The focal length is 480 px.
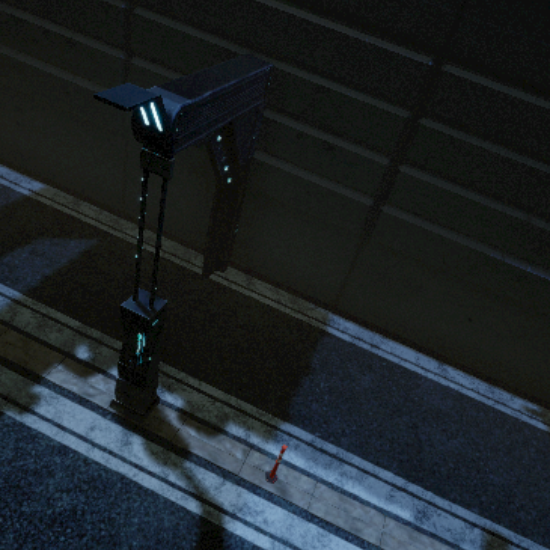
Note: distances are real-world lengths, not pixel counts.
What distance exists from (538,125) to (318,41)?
13.3 ft

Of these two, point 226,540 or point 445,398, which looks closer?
point 226,540

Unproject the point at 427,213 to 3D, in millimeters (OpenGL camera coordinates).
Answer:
(3033, 1218, -9491)

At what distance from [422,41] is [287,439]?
289 inches

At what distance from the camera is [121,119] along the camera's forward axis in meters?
11.1

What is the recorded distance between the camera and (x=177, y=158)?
1127 centimetres

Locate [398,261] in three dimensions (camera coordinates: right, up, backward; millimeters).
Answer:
(2726, 288, -10504)

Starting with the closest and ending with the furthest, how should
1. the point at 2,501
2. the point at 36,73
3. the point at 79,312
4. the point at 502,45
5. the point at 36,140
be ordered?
the point at 2,501, the point at 502,45, the point at 79,312, the point at 36,73, the point at 36,140

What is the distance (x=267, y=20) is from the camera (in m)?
8.77

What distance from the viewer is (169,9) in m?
9.35

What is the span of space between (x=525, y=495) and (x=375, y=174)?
675 cm

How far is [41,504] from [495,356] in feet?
30.6

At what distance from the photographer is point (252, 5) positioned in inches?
344

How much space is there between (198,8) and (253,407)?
24.7 feet

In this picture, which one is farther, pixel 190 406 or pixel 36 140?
pixel 36 140

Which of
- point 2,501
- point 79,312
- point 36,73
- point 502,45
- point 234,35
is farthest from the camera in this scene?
point 36,73

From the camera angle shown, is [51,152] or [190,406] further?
[51,152]

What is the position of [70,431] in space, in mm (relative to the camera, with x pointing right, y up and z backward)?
(-3290, -2533, -7850)

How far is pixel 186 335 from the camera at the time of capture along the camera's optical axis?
10027 millimetres

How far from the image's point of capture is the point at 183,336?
9982 millimetres

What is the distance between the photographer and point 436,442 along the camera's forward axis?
9.38 metres

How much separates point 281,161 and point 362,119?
1986 mm

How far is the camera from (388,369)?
10.6 meters
